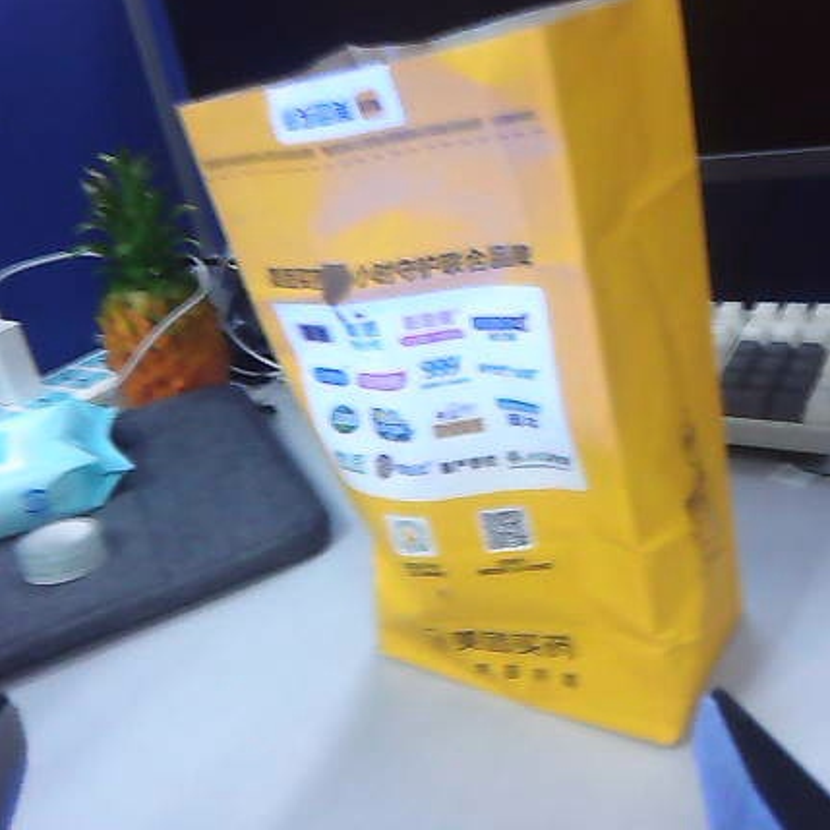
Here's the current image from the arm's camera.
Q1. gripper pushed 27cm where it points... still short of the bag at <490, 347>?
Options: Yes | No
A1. No

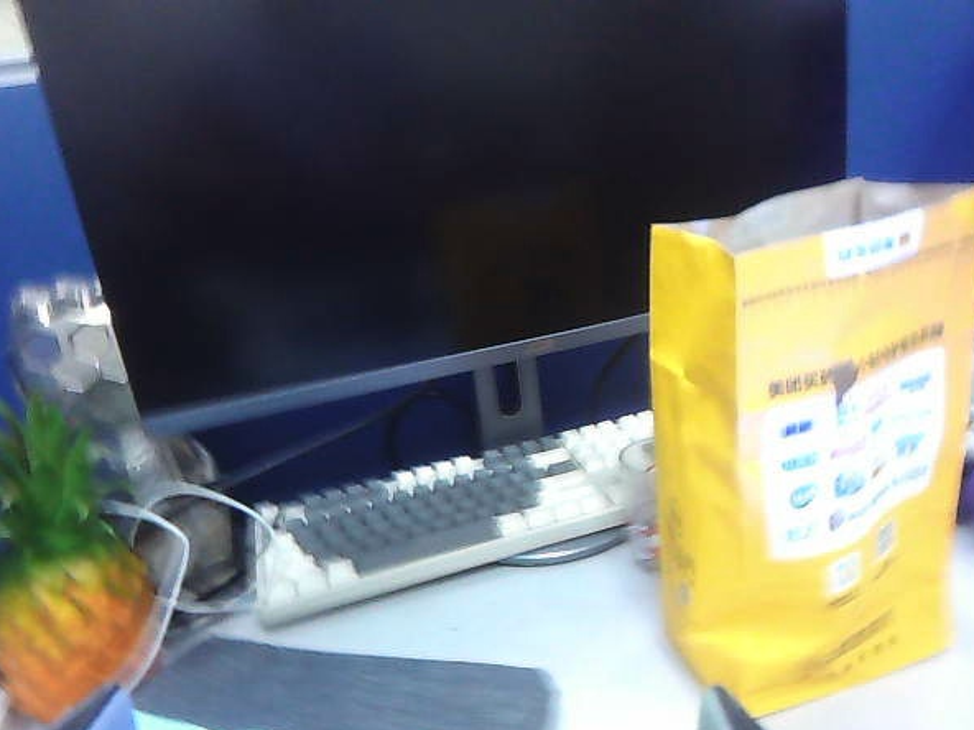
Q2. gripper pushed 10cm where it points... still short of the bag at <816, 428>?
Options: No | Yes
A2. Yes

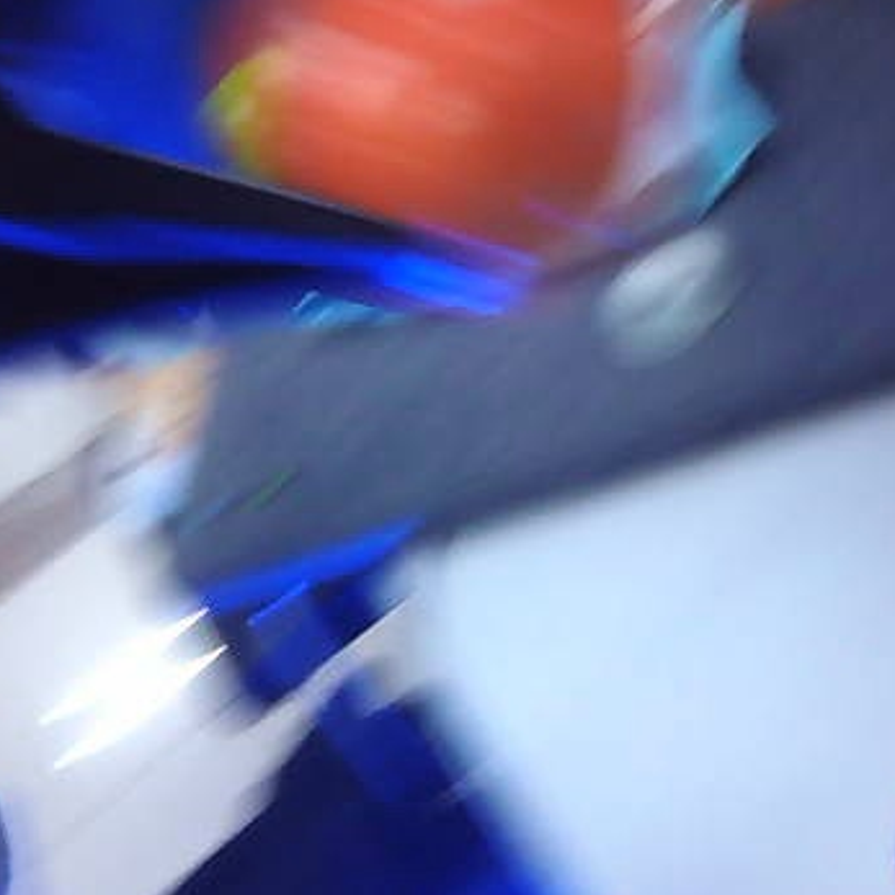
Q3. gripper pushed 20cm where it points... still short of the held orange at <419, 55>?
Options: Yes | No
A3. No

